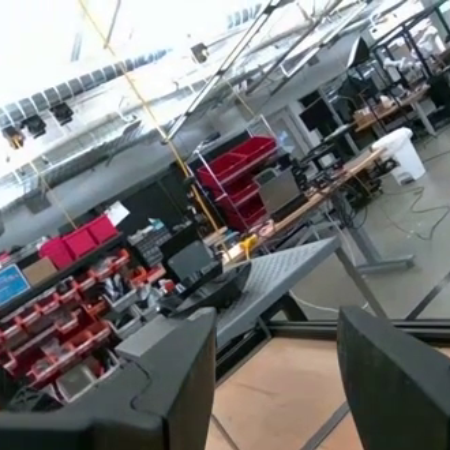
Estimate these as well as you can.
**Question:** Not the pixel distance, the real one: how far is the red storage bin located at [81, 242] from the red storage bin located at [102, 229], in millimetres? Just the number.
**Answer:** 130

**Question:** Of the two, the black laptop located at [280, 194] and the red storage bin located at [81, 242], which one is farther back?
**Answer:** black laptop

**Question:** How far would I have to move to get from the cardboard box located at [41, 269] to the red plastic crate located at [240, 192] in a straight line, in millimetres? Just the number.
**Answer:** 2785

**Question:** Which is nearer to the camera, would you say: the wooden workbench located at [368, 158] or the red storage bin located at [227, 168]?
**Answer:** wooden workbench

